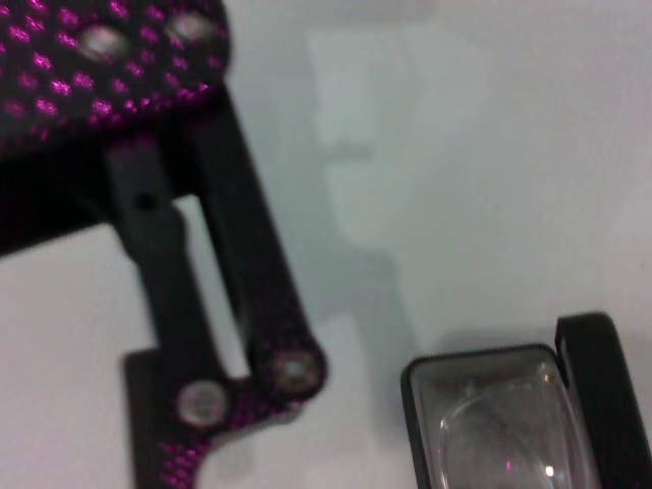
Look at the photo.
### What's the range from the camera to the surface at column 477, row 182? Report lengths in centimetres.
29.4

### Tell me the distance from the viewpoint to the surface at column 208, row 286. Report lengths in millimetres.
259

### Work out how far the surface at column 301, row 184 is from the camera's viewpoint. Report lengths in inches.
11.0

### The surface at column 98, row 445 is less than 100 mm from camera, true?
nope

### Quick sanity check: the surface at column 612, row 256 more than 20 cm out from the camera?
yep

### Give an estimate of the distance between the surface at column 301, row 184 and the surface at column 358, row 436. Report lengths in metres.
0.112

